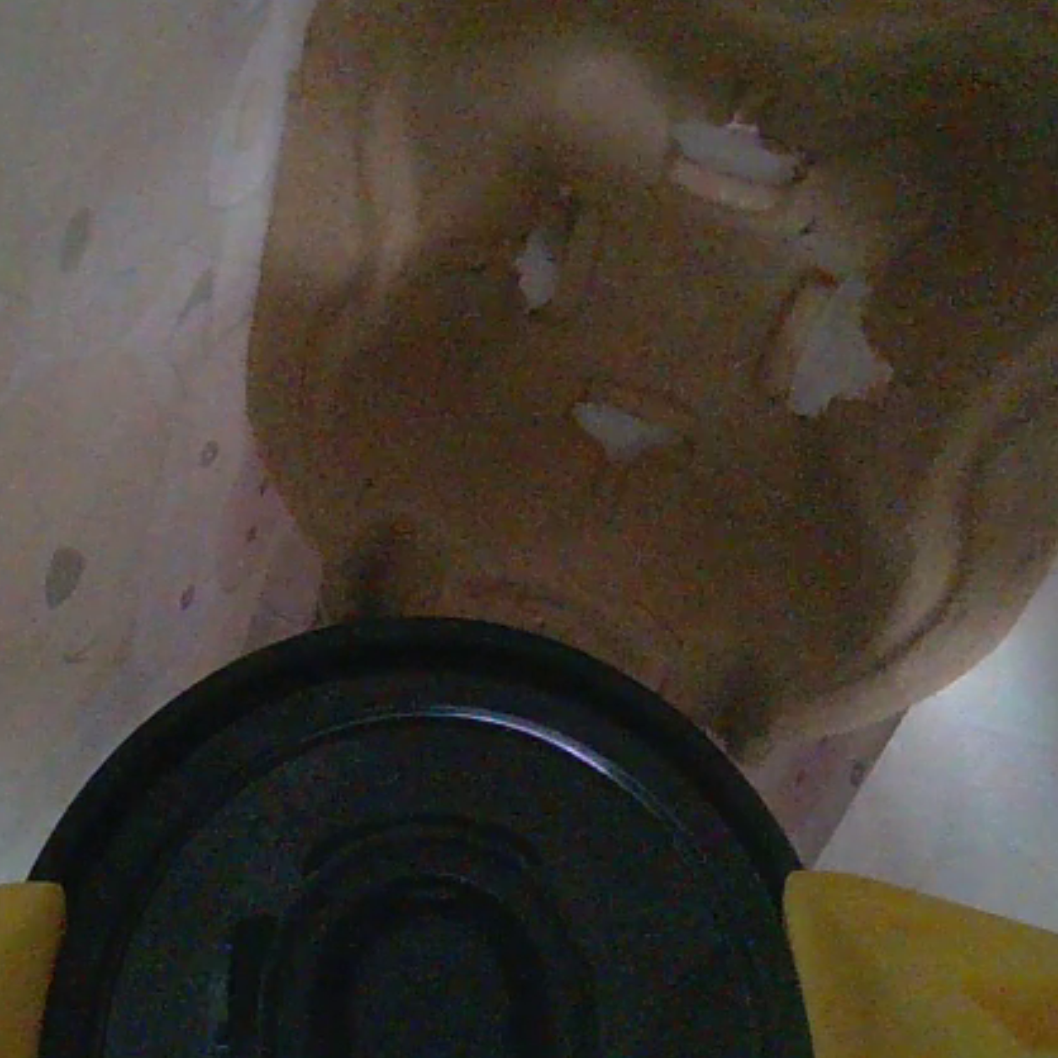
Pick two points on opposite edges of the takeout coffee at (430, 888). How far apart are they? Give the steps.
Real span ≈ 6.5 cm
Edge pixels: (64, 888), (783, 888)
Apparent span = 783 − 64 = 719 px
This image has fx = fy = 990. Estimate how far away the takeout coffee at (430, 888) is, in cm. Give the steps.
Distance from the camera = focal length × real span ÷ apparent span = 990 × 6.5 ÷ 719 = 8.9 cm
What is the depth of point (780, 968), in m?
0.088
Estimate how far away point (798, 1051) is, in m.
0.085
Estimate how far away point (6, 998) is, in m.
0.077
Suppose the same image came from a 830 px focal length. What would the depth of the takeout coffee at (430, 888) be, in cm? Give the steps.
Distance from the camera = focal length × real span ÷ apparent span = 830 × 6.5 ÷ 719 = 7.5 cm
